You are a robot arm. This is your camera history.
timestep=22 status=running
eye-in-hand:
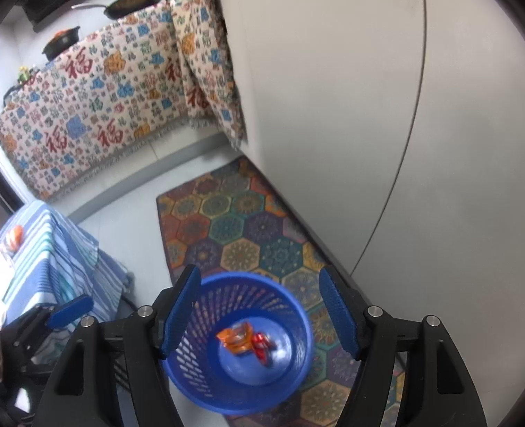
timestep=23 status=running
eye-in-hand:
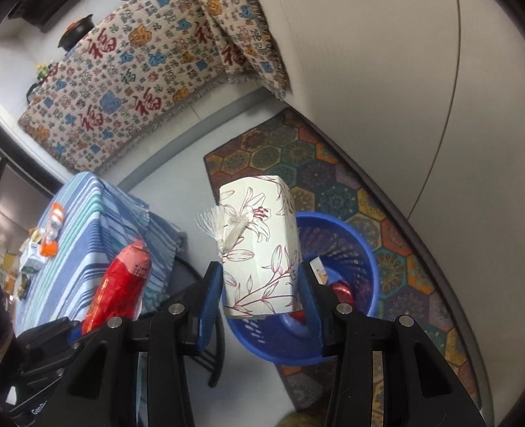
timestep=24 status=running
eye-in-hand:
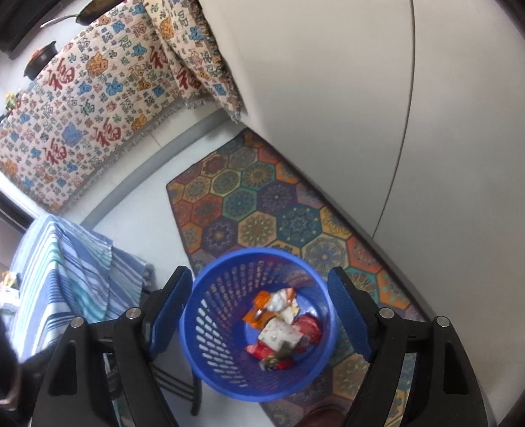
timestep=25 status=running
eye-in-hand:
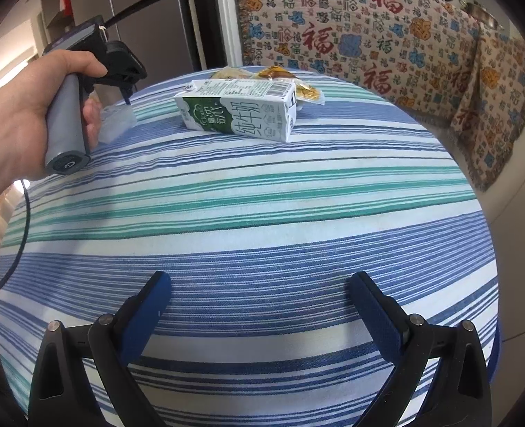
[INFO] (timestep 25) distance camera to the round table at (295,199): 153 mm.
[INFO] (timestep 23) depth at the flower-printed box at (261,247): 112 mm.
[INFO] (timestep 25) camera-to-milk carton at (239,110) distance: 179 mm.
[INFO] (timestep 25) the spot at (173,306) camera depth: 109 mm.
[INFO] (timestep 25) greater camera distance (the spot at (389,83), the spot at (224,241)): The spot at (389,83).
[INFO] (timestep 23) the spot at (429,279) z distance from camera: 423 mm.
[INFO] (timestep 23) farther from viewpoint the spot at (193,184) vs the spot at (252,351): The spot at (193,184).
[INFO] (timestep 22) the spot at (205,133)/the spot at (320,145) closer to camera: The spot at (320,145).
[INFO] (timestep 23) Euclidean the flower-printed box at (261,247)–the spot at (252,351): 243 mm.
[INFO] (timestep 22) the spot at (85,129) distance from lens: 607 mm.
